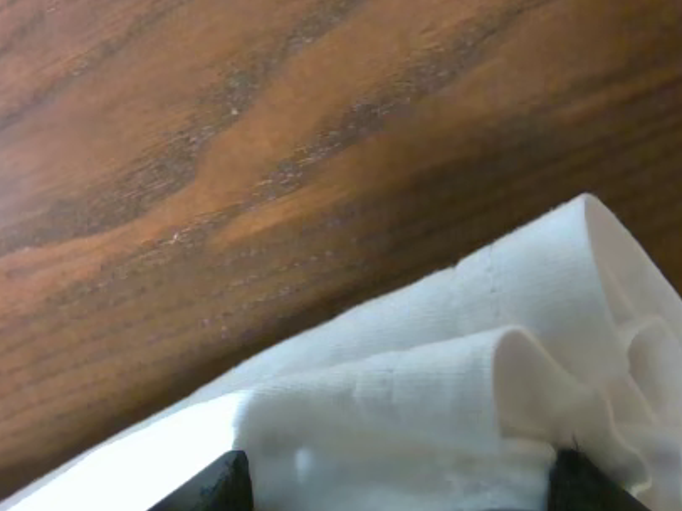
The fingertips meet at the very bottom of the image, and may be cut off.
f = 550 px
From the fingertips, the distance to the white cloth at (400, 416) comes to 1.5 centimetres.
